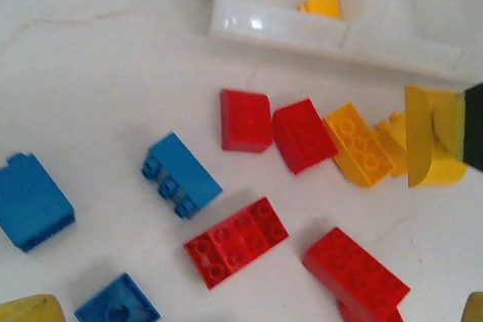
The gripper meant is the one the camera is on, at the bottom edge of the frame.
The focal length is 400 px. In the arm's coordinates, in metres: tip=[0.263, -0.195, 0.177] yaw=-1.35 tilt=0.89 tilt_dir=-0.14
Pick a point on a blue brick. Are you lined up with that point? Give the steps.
Blue brick: pixel (19, 194)
Going straight down, the gripper lands at: (159, 318)
Offset right in the image ≈ -0.077 m
Offset up in the image ≈ 0.058 m
Image right, in the arm's axes = (cos(yaw), sin(yaw)) = (cos(-1.35), sin(-1.35)) = (0.219, -0.976)
Image up, in the arm's axes = (-sin(yaw), cos(yaw)) = (0.976, 0.219)
Move = offset right × image right + offset up × image up = -0.077 × (0.219, -0.976) + 0.058 × (0.976, 0.219) = (0.040, 0.088) m
New position = tip + move = (0.263, -0.195) + (0.040, 0.088) = (0.303, -0.107) m
Distance to move = √(0.040² + 0.088²) = 0.097 m
Lined up (within 0.02 m)? 0.097 ≥ 0.02, so no
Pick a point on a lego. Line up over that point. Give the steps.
Lego: pixel (170, 164)
Going straight down, the gripper lands at: (159, 318)
Offset right in the image ≈ -0.003 m
Offset up in the image ≈ 0.085 m
Image right, in the arm's axes = (cos(yaw), sin(yaw)) = (cos(-1.35), sin(-1.35)) = (0.219, -0.976)
Image up, in the arm's axes = (-sin(yaw), cos(yaw)) = (0.976, 0.219)
Move = offset right × image right + offset up × image up = -0.003 × (0.219, -0.976) + 0.085 × (0.976, 0.219) = (0.082, 0.022) m
New position = tip + move = (0.263, -0.195) + (0.082, 0.022) = (0.345, -0.173) m
Distance to move = √(0.082² + 0.022²) = 0.085 m
Already lined up (within 0.02 m)? 0.085 ≥ 0.02, so no
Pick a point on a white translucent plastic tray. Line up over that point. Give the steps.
White translucent plastic tray: pixel (465, 2)
Going straight down, the gripper lands at: (159, 318)
Offset right in the image ≈ 0.244 m
Offset up in the image ≈ 0.263 m
Image right, in the arm's axes = (cos(yaw), sin(yaw)) = (cos(-1.35), sin(-1.35)) = (0.219, -0.976)
Image up, in the arm's axes = (-sin(yaw), cos(yaw)) = (0.976, 0.219)
Move = offset right × image right + offset up × image up = 0.244 × (0.219, -0.976) + 0.263 × (0.976, 0.219) = (0.310, -0.181) m
New position = tip + move = (0.263, -0.195) + (0.310, -0.181) = (0.573, -0.376) m
Distance to move = √(0.310² + (-0.181)²) = 0.359 m
Already lined up (within 0.02 m)? 0.359 ≥ 0.02, so no
